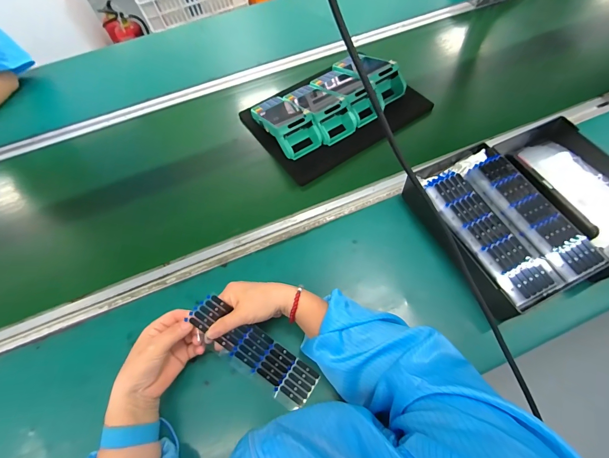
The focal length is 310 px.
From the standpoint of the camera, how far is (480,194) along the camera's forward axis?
0.476 metres

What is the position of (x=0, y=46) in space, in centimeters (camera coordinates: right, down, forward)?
(-72.0, -43.1, 73.2)

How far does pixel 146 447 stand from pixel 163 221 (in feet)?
1.250

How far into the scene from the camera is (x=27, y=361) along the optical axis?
457 mm

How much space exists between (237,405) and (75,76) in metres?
1.029

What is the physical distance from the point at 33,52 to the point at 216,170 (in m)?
1.227

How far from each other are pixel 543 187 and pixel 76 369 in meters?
0.736

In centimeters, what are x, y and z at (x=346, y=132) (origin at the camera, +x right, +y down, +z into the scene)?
(8.5, -19.6, 62.5)

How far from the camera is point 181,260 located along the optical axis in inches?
20.66

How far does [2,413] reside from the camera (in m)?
0.432

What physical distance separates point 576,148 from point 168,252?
0.785 m

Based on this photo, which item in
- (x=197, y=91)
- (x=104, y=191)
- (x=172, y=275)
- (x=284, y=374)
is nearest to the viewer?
(x=284, y=374)

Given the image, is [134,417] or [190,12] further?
[190,12]

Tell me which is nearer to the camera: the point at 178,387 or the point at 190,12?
the point at 178,387

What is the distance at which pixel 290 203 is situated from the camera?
1.971 feet

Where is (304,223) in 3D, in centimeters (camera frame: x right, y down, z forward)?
(0.0, -0.9, 53.9)

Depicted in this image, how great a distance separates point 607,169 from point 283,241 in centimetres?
55.7

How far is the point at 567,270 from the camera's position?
0.404 m

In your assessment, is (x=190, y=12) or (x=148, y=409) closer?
(x=148, y=409)

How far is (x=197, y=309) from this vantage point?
394 millimetres

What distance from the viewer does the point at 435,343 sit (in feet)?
1.147

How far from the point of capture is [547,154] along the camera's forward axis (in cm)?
53.3

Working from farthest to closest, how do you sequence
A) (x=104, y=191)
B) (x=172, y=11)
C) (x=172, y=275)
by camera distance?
(x=172, y=11) > (x=104, y=191) > (x=172, y=275)
